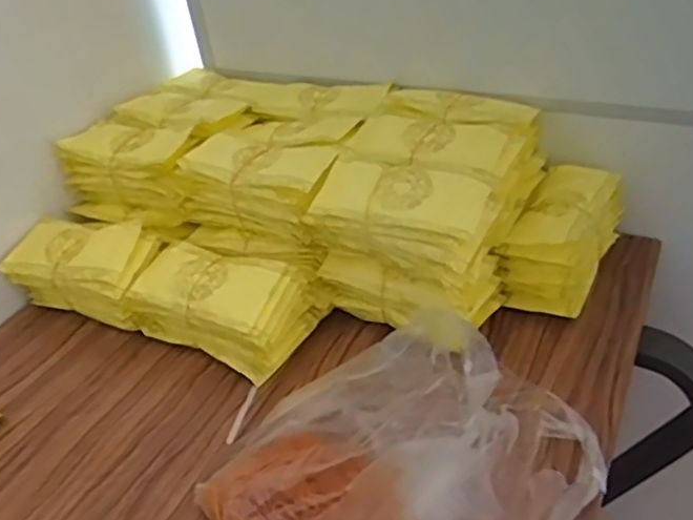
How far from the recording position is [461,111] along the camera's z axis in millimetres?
750

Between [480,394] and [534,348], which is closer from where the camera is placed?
[480,394]

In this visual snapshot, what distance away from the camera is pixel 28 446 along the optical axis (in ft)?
2.172

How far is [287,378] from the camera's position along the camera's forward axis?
686 millimetres

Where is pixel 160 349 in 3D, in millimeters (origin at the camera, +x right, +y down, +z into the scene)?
(-205, 99, 742)

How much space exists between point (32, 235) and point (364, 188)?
0.422 meters

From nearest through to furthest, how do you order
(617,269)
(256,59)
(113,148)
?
(617,269)
(113,148)
(256,59)

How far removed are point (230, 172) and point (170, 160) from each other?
89 mm

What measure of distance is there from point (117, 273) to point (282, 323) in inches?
7.80

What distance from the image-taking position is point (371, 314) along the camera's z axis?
0.720 metres

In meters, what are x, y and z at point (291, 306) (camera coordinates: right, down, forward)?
(-0.057, 0.048, 0.691)

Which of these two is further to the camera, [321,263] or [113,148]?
[113,148]

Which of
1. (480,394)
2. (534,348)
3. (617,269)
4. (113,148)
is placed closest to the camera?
(480,394)

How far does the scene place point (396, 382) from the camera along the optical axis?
0.596 meters

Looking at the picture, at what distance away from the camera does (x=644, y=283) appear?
734mm

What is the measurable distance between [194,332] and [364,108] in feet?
1.095

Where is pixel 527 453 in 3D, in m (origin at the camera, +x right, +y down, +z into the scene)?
(0.157, 0.168, 0.567)

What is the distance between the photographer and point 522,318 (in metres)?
0.720

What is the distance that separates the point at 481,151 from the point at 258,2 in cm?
43.8

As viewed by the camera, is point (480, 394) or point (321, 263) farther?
point (321, 263)

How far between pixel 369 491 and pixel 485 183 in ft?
0.994

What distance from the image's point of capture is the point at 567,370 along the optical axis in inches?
24.81

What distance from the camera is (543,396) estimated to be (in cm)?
60.5
